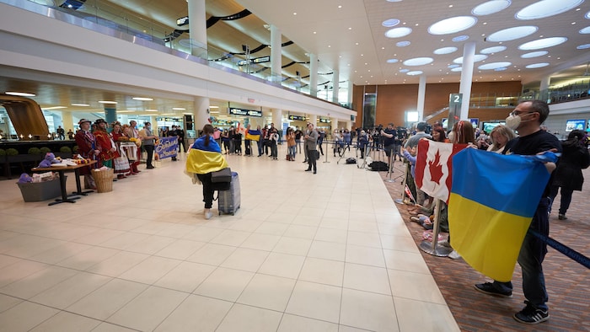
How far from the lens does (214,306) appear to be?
203 cm

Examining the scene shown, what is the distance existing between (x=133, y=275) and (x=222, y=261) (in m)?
0.92

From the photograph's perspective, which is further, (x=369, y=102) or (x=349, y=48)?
(x=369, y=102)

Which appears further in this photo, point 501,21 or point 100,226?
point 501,21

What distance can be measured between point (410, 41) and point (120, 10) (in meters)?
21.0

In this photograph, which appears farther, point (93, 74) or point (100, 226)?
point (93, 74)

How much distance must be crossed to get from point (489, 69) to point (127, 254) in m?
33.1

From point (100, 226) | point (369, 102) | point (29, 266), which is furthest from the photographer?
point (369, 102)

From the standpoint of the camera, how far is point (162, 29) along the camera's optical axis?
35.4 ft

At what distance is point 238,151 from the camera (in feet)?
46.5

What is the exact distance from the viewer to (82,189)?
607cm

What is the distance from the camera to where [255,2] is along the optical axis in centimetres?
1242

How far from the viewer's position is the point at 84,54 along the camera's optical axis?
7594mm

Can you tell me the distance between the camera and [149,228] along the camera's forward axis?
3.66 metres

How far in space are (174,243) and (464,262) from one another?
12.4 feet

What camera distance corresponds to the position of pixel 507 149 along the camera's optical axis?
2.55 metres

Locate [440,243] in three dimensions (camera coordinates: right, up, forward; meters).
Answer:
(2.03, -1.08, 3.20)

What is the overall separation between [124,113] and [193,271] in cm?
2857

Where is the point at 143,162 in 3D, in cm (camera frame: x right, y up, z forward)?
(-714, 18, 1080)

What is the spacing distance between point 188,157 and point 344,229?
2828 millimetres

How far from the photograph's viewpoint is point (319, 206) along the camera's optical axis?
15.7 ft

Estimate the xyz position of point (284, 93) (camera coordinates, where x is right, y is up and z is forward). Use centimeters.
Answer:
(-87, 603, 1894)

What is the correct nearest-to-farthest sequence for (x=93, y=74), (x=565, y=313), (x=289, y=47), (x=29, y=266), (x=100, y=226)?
(x=565, y=313) → (x=29, y=266) → (x=100, y=226) → (x=93, y=74) → (x=289, y=47)
